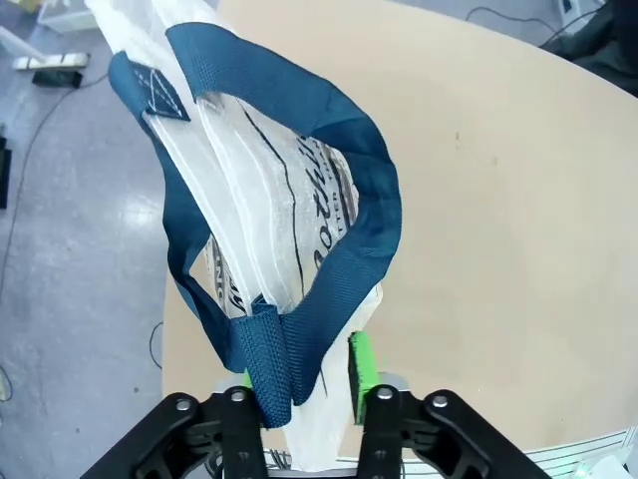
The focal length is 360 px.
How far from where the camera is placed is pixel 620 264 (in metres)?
0.43

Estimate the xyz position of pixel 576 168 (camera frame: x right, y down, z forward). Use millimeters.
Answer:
(387, -115, 419)

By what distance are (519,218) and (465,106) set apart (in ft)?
0.53

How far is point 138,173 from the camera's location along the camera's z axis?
1.39 meters

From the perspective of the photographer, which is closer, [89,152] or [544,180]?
[544,180]

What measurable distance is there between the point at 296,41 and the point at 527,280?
0.42m

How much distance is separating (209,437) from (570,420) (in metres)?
0.63

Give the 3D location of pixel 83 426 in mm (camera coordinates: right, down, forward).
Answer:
(-1161, 912, 1421)

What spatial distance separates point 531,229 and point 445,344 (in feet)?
0.63

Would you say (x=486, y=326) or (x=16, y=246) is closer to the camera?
(x=486, y=326)

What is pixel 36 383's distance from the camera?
4.577ft

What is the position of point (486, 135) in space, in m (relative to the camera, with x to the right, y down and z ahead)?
(0.223, -0.142, 0.407)

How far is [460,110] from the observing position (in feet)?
1.32

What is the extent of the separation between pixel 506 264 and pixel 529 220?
0.228ft

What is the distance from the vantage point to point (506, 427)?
434 millimetres

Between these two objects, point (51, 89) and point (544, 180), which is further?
point (51, 89)

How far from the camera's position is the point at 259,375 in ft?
0.36

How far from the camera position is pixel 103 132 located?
1.37 meters

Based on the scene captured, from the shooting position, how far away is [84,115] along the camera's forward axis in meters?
1.36

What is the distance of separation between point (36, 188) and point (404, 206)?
1.73 meters

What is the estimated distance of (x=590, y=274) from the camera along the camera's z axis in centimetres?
42.9
